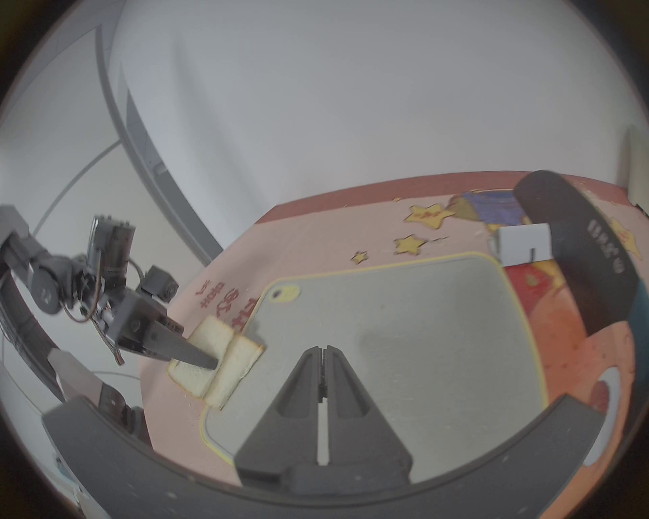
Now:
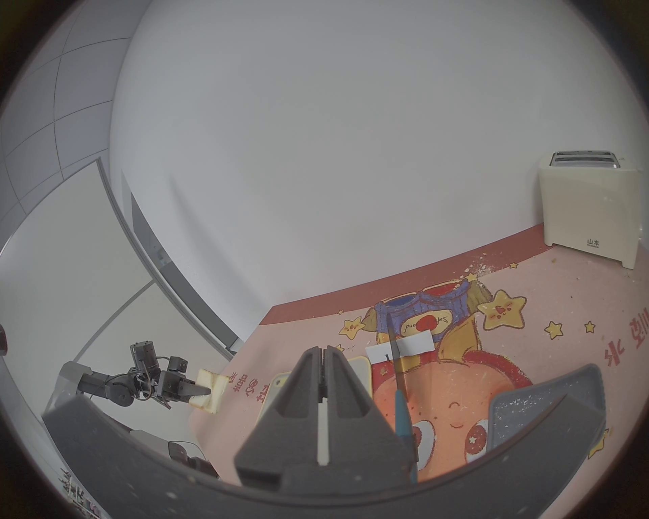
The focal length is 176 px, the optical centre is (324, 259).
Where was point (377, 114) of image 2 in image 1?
out of view
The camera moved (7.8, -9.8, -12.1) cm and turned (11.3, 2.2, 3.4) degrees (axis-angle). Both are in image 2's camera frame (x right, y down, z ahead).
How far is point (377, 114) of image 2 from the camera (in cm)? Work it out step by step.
Same point in image 1: out of view, so can't triangulate
Depth: about 28.7 cm
